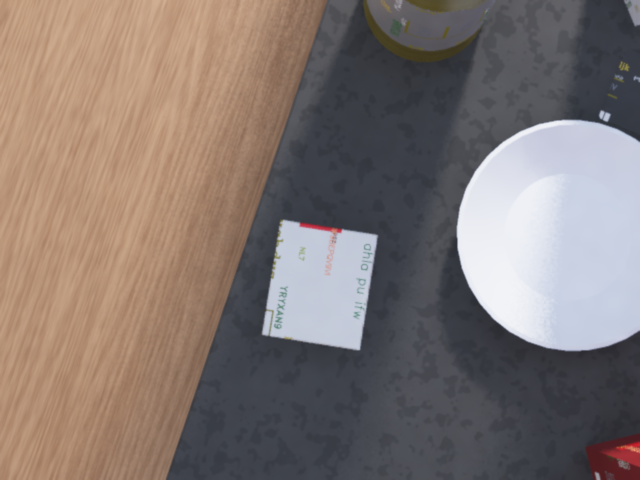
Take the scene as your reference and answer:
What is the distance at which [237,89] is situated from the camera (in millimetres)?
1862

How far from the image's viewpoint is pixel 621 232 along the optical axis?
102.0 cm

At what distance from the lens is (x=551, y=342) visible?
39.15 inches

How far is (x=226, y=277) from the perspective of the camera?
1844mm

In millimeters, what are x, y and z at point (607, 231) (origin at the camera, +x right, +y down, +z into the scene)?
(202, -6, 1020)

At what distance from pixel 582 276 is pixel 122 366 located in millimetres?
935

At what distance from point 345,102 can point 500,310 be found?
183 millimetres

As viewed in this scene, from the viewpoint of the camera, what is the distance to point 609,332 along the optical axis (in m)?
0.998

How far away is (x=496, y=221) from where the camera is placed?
1017 millimetres

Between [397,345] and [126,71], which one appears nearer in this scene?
[397,345]

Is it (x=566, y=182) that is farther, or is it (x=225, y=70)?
(x=225, y=70)

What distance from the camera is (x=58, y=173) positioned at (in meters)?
1.853

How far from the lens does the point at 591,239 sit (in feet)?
3.345

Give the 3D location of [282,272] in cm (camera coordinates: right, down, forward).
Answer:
(-2.6, 2.2, 99.2)

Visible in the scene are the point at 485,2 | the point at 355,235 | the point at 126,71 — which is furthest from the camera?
the point at 126,71

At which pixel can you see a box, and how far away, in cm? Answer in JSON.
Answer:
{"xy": [320, 285], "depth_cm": 99.1}

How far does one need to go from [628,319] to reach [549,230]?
8.2 cm

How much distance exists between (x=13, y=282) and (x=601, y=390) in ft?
3.328
